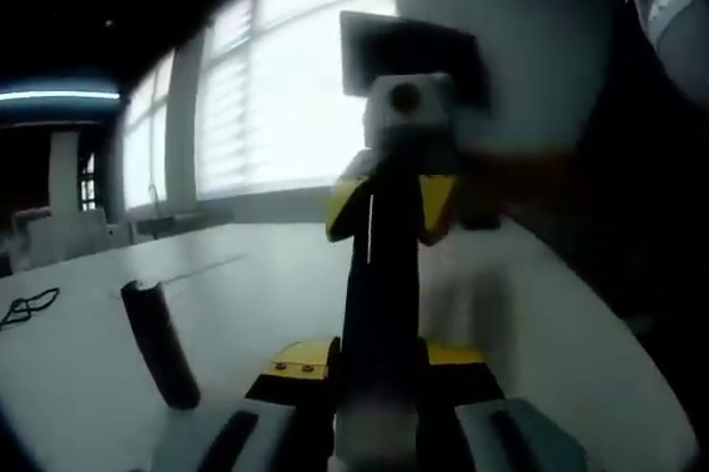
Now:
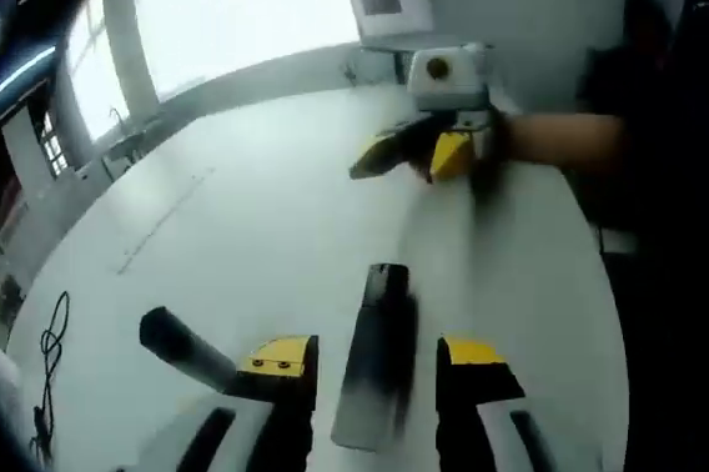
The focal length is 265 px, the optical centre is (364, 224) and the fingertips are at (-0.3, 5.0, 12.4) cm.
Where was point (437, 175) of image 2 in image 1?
[435, 231]
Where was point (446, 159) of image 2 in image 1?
[440, 209]
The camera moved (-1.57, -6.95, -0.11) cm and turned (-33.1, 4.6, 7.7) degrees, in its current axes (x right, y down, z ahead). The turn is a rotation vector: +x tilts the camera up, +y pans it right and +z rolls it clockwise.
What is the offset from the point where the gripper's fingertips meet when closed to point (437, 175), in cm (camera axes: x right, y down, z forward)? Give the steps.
Match in image 1: (435, 231)
Lens distortion: small
Without the rotation = (435, 231) rotated by (33.1, -4.6, -7.7) degrees = (412, 52)
Shift in y = 52 - 175 = -123 px
Pixels from centre = 52 - 224 = -172 px
Depth = (focal length · move down - pixels from centre · move ahead) / shift = (265 · (-6.95) - (-172) · (-0.11)) / (-123) = (-1841.75 - 18.92) / (-123) = -1860.67 / (-123) = 15.1 cm
Right of the camera ≈ 4.3 cm
Down from the camera ≈ -2.9 cm
Offset = (right, down, depth) - fingertips = (4.3, -2.9, 15.1) - (-0.3, 5.0, 12.4) = (4.6, -7.9, 2.7) cm
Between the fingers? no
